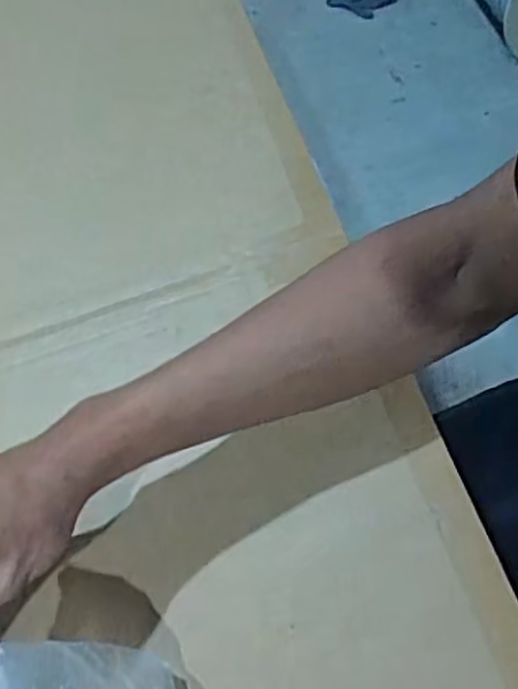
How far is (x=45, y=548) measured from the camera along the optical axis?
14.74 inches

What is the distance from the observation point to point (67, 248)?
0.570 meters

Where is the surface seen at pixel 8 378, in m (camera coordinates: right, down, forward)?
(-0.175, 0.023, 0.529)

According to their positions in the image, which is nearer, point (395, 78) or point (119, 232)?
point (119, 232)

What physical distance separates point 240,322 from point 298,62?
137.2 centimetres

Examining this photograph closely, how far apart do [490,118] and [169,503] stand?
4.235 feet

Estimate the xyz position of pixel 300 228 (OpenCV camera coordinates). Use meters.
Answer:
(0.032, -0.088, 0.546)

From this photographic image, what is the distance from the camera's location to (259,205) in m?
0.562

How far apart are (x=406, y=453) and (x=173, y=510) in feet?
0.484

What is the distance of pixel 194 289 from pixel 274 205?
91 mm

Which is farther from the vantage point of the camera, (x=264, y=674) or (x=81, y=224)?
(x=81, y=224)

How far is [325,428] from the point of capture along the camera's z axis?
46.4cm

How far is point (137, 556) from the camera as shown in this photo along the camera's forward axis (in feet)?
1.495

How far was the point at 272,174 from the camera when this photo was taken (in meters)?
0.570

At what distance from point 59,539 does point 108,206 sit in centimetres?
30.0

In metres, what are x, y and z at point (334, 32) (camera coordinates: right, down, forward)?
(0.179, -0.745, 1.668)

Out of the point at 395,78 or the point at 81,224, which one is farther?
the point at 395,78

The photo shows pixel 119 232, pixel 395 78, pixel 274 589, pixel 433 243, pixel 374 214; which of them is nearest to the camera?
pixel 433 243

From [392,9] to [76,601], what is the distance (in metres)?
1.638

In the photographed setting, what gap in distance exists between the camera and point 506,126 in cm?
147.6

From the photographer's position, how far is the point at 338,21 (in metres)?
1.682

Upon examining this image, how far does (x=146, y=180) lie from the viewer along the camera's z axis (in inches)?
23.44

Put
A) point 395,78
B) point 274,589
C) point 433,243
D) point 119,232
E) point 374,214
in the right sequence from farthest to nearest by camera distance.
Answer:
point 395,78 > point 374,214 > point 119,232 > point 274,589 > point 433,243
